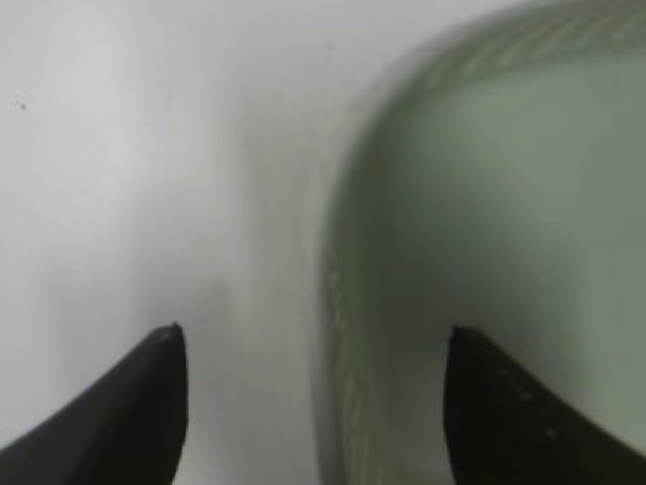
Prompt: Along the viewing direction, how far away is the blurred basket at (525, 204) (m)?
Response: Maybe 0.160m.

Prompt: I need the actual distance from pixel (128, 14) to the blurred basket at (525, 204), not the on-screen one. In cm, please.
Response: My estimate is 10.9cm.

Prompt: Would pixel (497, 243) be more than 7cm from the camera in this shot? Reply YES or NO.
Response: YES.

